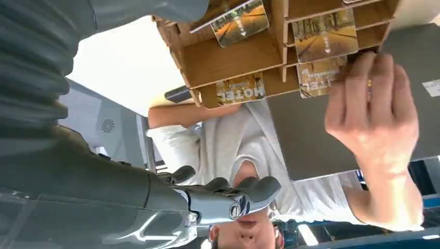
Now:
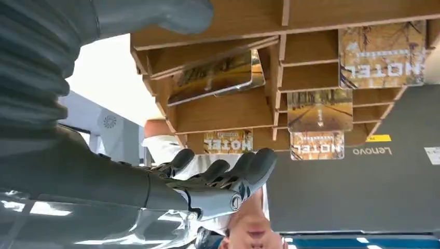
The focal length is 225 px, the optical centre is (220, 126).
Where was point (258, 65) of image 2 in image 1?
[261, 6]
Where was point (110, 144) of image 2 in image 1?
[111, 148]
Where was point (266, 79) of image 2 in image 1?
[269, 22]
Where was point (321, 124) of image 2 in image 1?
[328, 50]
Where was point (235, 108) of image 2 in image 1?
[244, 55]
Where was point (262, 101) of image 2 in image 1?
[268, 44]
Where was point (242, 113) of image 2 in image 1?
[251, 58]
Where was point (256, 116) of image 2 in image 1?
[264, 58]
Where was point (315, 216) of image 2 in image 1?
[330, 160]
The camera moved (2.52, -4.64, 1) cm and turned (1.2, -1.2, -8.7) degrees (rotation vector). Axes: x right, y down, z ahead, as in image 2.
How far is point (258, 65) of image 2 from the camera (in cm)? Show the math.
Same point in image 1: (261, 6)
Lens distortion: small
Without the rotation = (261, 6) rotated by (-1.2, 1.2, 8.7) degrees = (283, 19)
Parallax in y = 19 - 65 = -46 px
Pixels from centre = 19 - 126 = -107 px
Depth = (focal length · move down - pixels from centre · move ahead) / parallax = (225 · (-4.64) - (-107) · 1) / (-46) = (-1044 - (-107)) / (-46) = -937 / (-46) = 20.4 cm
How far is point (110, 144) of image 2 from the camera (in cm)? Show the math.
Same point in image 1: (111, 148)
Lens distortion: small
Without the rotation = (111, 148) rotated by (-1.2, 1.2, 8.7) degrees = (114, 136)
Parallax in y = 136 - 144 = -8 px, too small to triangulate
Estimated depth ≈ 144.4 cm
